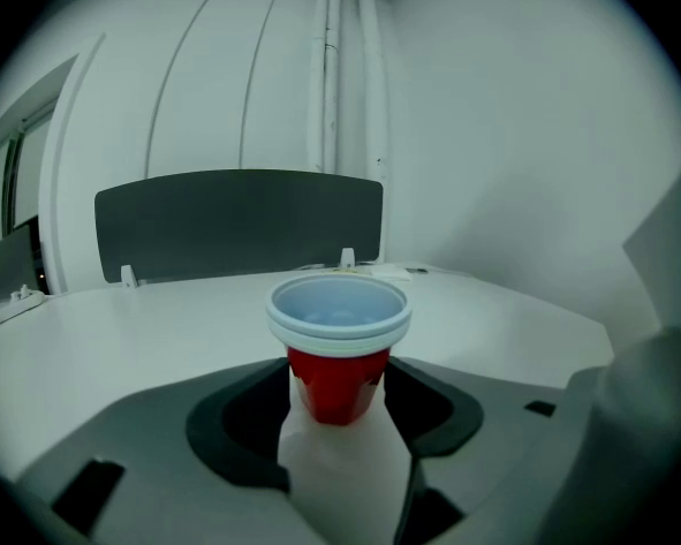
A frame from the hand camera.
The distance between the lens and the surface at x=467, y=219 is 0.490 m.
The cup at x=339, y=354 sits 0.063 m from the camera.
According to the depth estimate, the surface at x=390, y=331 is 0.067 m from the camera.
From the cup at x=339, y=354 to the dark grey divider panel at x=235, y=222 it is 0.417 m.
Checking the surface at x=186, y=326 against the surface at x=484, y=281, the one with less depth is the surface at x=186, y=326.
